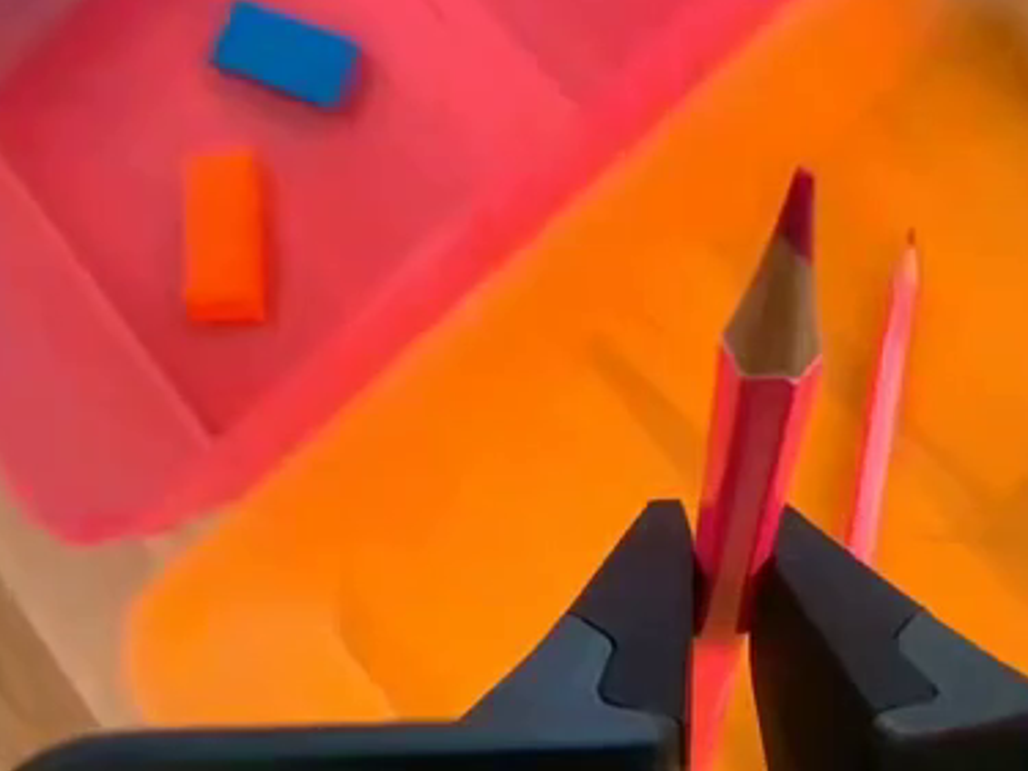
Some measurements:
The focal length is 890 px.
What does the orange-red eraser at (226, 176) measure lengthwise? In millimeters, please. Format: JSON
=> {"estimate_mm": 52}
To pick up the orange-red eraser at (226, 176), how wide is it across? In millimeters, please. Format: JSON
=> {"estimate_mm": 25}
